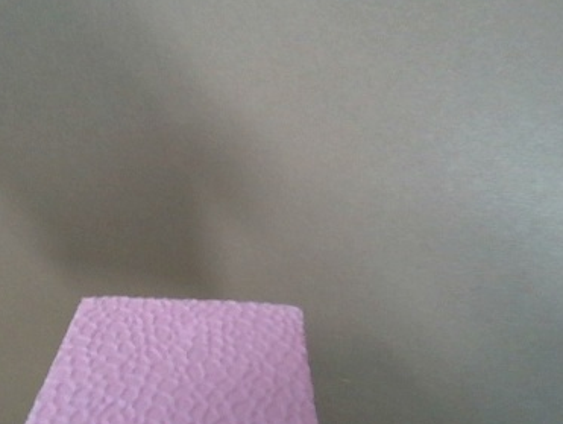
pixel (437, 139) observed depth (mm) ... 241
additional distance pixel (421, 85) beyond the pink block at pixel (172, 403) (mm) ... 118
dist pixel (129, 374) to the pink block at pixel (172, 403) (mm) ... 13
